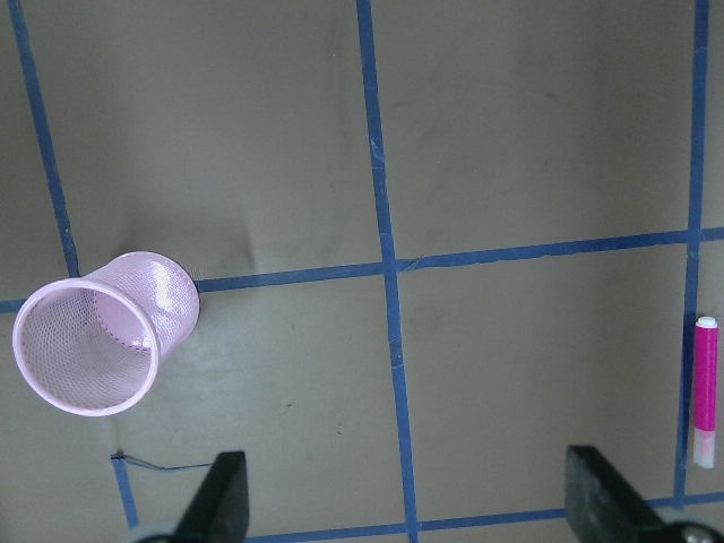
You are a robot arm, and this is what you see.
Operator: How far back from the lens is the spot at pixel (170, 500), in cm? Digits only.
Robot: 45.9
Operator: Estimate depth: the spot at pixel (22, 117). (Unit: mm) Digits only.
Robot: 381
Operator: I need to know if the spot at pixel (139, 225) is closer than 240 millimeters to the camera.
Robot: No
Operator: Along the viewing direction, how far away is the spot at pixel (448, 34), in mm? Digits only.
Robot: 370
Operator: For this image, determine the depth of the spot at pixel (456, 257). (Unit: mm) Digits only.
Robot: 409
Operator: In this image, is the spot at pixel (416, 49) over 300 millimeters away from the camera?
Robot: Yes
